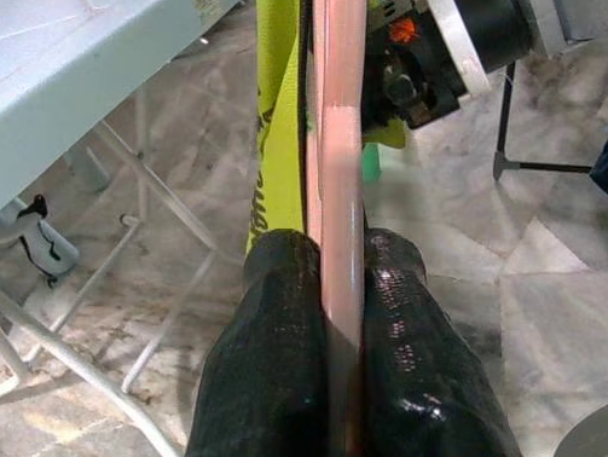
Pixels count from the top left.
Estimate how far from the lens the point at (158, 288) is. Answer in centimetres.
The point at (158, 288) sits about 115.4cm away.

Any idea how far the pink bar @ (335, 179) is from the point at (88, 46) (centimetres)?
About 29.8cm, straight-line.

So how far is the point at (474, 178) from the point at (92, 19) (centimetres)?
approx 110.1cm

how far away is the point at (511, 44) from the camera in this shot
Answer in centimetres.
Approximately 23.4cm.

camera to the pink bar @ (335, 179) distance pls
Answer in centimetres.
The camera is 7.3cm from the pink bar @ (335, 179).

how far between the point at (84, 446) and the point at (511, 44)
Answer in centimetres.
100.2cm or so.

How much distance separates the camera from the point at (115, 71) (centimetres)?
The camera is 32.8cm from the point at (115, 71).

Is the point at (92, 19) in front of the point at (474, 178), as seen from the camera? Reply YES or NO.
YES

